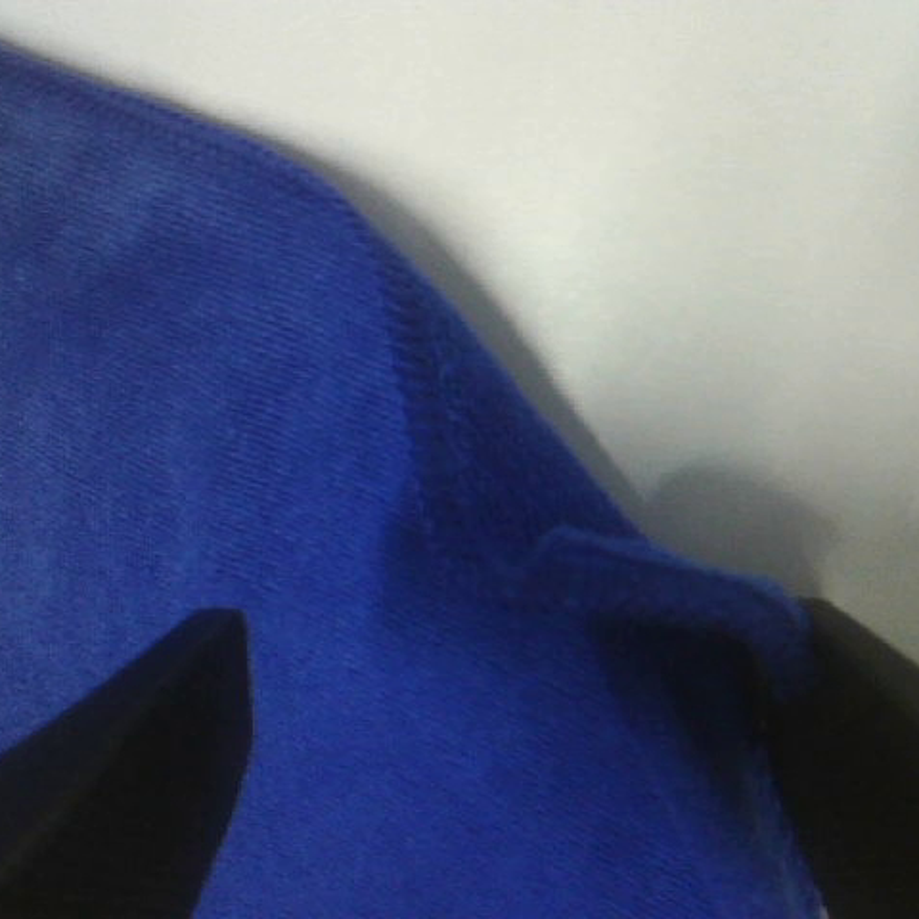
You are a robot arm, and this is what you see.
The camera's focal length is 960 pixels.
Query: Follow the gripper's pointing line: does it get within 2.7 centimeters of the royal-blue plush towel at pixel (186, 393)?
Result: nope
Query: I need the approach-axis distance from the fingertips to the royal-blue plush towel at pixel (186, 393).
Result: 3.2 centimeters
